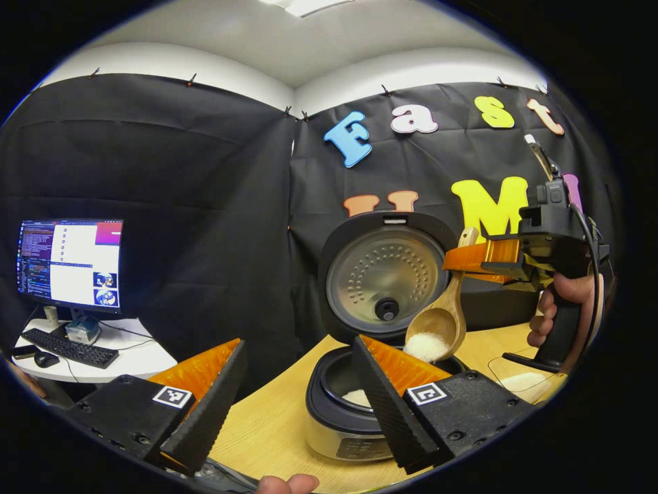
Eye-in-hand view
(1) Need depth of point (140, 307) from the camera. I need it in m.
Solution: 0.508 meters
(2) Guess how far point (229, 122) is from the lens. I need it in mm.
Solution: 762 millimeters
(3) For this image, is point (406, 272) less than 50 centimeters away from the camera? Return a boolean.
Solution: true
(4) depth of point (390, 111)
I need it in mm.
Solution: 848 millimeters
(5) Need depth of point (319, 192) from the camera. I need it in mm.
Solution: 1007 millimeters
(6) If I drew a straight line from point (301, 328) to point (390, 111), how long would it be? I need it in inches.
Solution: 49.5 inches
